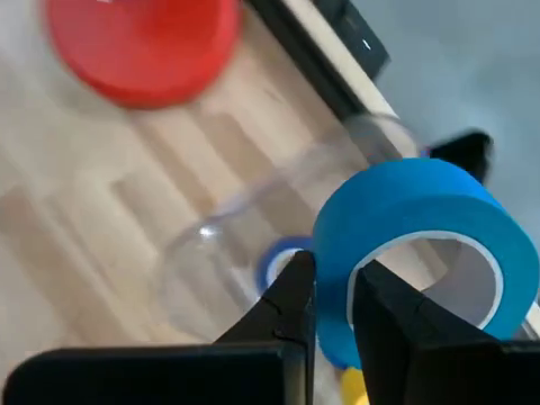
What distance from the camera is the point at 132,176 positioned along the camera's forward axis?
0.305 meters

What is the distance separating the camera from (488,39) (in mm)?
1156

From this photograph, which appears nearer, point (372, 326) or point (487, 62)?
point (372, 326)

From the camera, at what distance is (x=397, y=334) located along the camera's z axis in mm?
63

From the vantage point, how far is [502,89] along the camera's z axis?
1.145 meters

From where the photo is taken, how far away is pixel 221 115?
1.004 feet

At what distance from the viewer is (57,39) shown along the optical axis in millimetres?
284

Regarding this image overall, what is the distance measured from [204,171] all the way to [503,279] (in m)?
0.248

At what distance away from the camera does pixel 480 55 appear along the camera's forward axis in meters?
1.154

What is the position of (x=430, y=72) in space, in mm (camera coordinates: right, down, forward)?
(530, -429, 1155)

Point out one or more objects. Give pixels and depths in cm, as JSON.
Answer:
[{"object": "blue tape roll", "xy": [429, 253], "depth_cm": 29.8}]

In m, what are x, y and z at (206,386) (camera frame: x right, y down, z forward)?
(-0.006, 0.018, 0.037)

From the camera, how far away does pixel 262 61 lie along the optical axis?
30.7 centimetres

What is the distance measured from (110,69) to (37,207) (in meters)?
0.126

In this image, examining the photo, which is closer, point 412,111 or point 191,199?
point 191,199

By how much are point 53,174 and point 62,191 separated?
1.5 cm

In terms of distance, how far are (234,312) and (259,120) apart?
159mm

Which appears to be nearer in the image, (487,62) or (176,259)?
(176,259)
